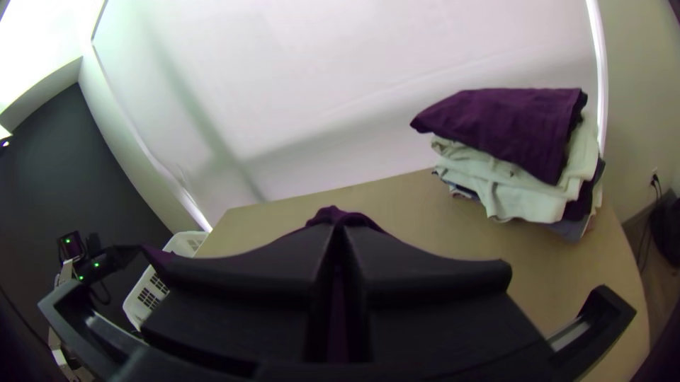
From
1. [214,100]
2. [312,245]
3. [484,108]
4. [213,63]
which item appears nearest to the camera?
[312,245]

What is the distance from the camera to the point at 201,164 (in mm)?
974

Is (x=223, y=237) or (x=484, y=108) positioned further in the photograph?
(x=223, y=237)

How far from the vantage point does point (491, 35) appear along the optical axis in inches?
17.77

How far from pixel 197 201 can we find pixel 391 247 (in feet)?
4.47

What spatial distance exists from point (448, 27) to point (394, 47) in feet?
0.48

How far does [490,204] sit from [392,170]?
430mm

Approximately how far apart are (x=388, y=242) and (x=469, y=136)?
0.33 meters

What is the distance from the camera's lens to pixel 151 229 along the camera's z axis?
1.34 m

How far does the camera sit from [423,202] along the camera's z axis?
507mm

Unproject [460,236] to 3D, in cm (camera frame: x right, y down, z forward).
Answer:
(21.8, 13.5, 38.8)

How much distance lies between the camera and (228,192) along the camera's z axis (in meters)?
1.04

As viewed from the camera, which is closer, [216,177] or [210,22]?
[210,22]

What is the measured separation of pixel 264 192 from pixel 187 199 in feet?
1.99

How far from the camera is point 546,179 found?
0.746 feet

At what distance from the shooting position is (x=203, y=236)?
0.92 m

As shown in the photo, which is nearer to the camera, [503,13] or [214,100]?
[503,13]

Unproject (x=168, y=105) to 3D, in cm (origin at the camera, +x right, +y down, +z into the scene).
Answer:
(-73.1, -24.1, 82.9)

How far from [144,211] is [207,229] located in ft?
2.13

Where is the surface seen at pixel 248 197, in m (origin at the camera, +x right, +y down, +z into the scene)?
(-0.410, 0.155, 1.021)

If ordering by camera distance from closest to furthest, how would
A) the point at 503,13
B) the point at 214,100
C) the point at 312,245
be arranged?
the point at 312,245 → the point at 503,13 → the point at 214,100

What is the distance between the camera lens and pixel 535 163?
238 millimetres

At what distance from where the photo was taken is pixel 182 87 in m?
0.76
